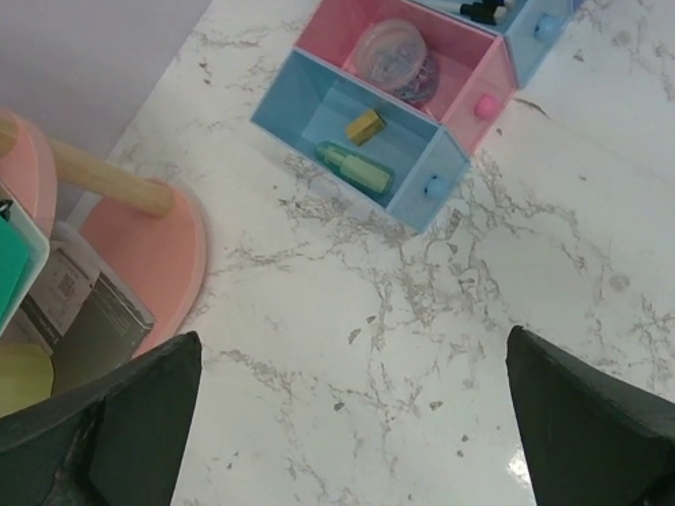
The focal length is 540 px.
**Question:** Where along the depth axis is the spot at pixel <491, 6>, counting from the camera?
**Answer:** 454 mm

**Question:** Range to the spot at pixel <177, 89>?
**Answer:** 625 mm

**Question:** How far is it from the spot at pixel <264, 257> over to the spot at pixel <437, 139>?
**Answer:** 215 mm

**Question:** How far back from the lens is the spot at pixel <626, 435>?
**Answer:** 80 mm

**Question:** Please tell me the depth of the spot at pixel <502, 51> as seen from the camera.
**Answer:** 387 mm

**Question:** Which is closer: the spot at pixel <437, 139>, the spot at pixel <527, 438>?
**Answer:** the spot at pixel <527, 438>

**Question:** How far back from the lens is the spot at pixel <264, 257>?
**Answer:** 520 mm

